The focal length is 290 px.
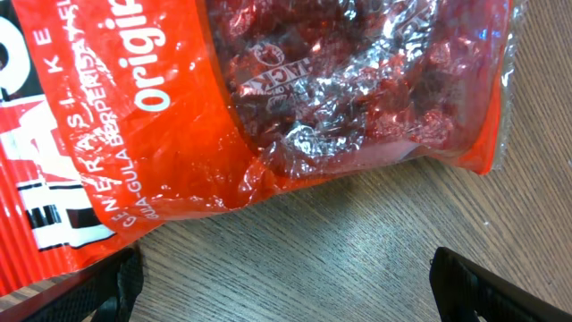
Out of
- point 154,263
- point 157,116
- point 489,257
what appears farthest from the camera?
point 489,257

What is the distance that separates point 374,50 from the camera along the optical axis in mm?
66

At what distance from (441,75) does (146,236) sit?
0.10m

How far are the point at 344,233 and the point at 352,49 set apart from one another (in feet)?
0.27

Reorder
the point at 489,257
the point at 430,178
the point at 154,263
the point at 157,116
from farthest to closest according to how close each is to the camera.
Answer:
1. the point at 489,257
2. the point at 430,178
3. the point at 154,263
4. the point at 157,116

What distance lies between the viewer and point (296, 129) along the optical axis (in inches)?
2.76

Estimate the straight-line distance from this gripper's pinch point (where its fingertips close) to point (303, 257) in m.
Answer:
0.03

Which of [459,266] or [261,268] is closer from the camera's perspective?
[459,266]

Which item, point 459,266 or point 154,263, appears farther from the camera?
point 154,263

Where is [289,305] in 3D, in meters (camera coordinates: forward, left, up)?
(0.127, -0.001, -0.063)

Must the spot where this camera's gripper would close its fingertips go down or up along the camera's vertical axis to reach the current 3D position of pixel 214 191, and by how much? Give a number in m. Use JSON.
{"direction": "up", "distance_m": 0.027}

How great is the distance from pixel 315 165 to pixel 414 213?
0.08 metres

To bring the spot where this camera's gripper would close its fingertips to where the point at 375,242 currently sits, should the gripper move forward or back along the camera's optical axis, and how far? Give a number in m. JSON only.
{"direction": "forward", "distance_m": 0.037}

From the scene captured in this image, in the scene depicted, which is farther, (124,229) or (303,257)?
(303,257)

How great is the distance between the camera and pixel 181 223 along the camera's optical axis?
0.334 feet

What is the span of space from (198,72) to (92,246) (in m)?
0.05

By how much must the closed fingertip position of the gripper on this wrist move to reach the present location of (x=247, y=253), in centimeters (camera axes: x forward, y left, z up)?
(1.8, 1.5, -0.2)

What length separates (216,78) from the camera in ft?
0.20

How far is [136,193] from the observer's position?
6.5 cm

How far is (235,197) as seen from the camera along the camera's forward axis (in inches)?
2.82

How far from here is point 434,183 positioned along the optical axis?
134 millimetres

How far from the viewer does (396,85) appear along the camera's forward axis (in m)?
0.07

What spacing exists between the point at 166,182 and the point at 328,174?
39mm

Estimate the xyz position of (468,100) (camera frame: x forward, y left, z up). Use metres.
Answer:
(0.076, -0.048, 0.016)

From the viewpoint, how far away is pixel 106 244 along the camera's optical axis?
0.07 m

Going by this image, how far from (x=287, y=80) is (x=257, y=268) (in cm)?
8.1

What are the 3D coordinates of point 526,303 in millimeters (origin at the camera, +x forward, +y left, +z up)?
(61, -51, -30)
